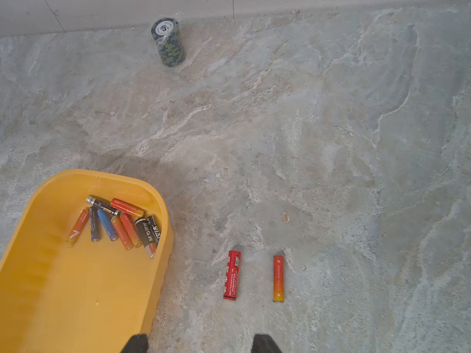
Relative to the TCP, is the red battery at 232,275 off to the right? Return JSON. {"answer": true}
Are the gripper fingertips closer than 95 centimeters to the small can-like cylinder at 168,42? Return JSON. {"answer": true}
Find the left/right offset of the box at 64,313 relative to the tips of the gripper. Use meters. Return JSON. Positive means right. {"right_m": -0.160}
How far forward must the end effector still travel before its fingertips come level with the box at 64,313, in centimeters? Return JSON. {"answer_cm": 15.4}
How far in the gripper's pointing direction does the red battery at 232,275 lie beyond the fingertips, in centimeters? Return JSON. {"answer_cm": 14.9}
